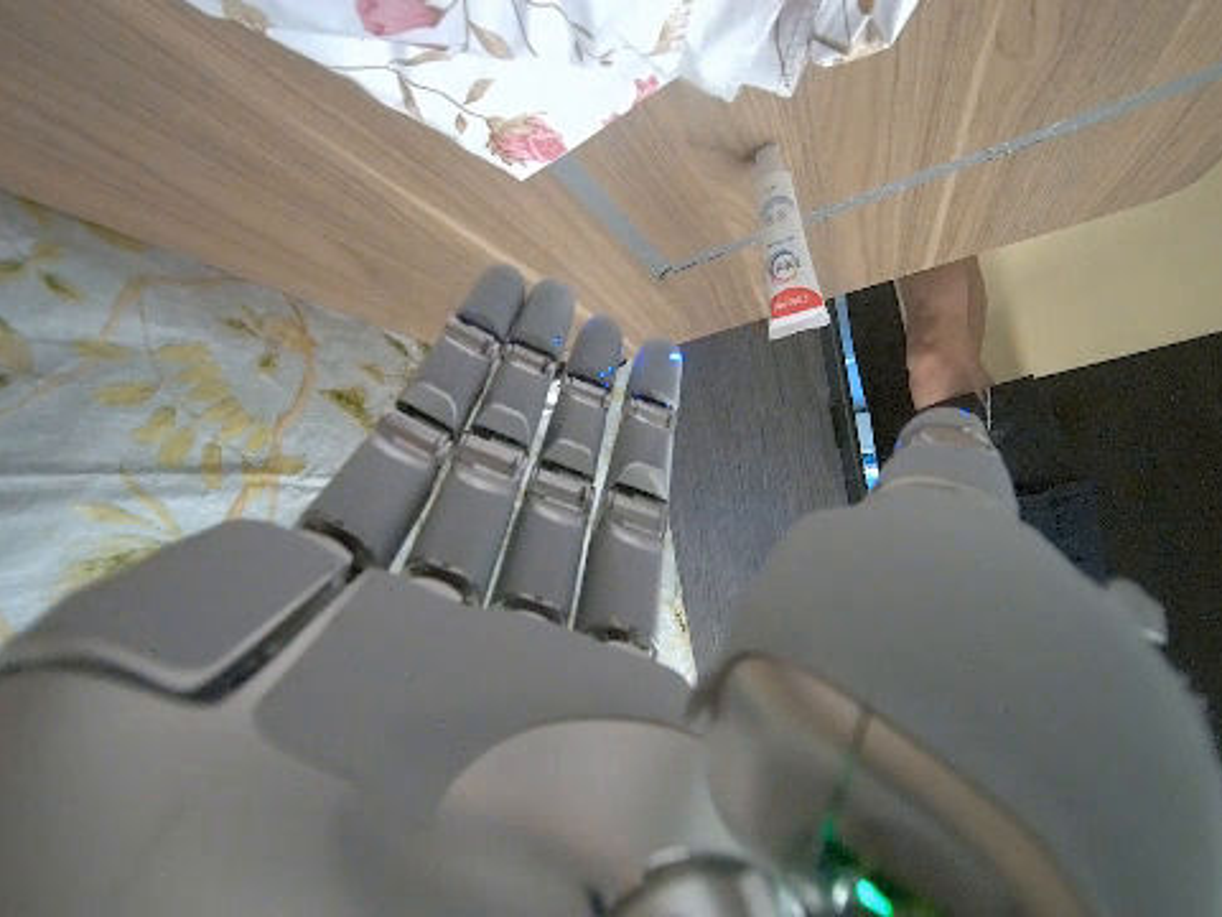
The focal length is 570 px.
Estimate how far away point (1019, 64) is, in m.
0.35
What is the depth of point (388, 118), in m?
0.32
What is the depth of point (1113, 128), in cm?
42.9
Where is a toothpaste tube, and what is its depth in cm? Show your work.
Location: (777, 255)
Edges: (779, 150), (798, 332)
Span in pixels = √((798 − 779)² + (332 − 150)²) = 183 px
Actual span ≈ 12.0 cm
Depth = focal length × actual span / span in pixels = 570 × 12.0 / 183 = 37.4 cm
